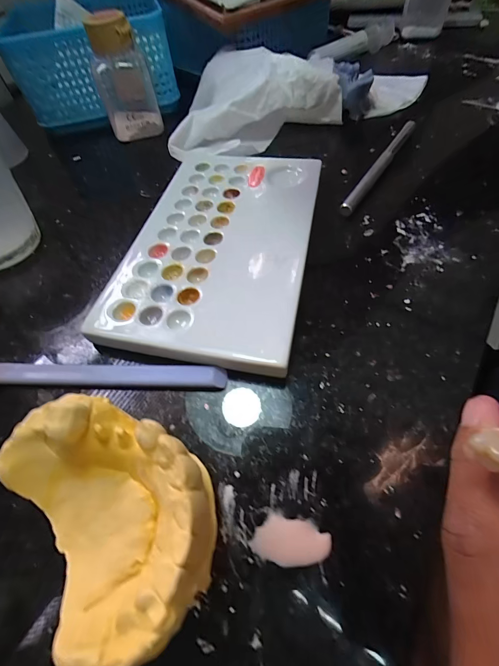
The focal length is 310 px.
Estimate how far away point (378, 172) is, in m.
0.203
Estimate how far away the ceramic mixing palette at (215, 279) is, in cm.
17.1
